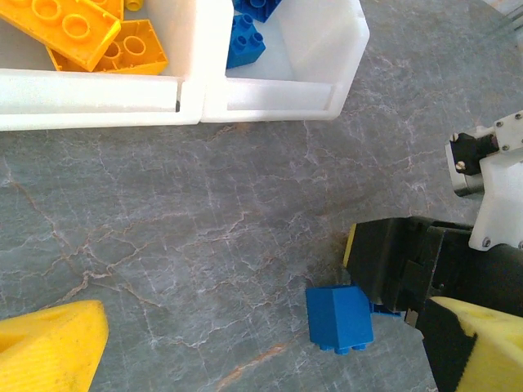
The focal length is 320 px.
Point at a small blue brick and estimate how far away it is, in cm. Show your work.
Position in the image: (248, 46)
Opposite edges: (244, 64), (251, 17)
Span in pixels = √((251 − 244)² + (64 − 17)²) = 48 px
Real span ≈ 3.6 cm
Distance from the camera = focal length × real span ÷ span in pixels = 320 × 3.6 ÷ 48 = 24.0 cm
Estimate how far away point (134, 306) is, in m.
0.186
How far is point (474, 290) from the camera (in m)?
0.166
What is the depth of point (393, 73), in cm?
37.0
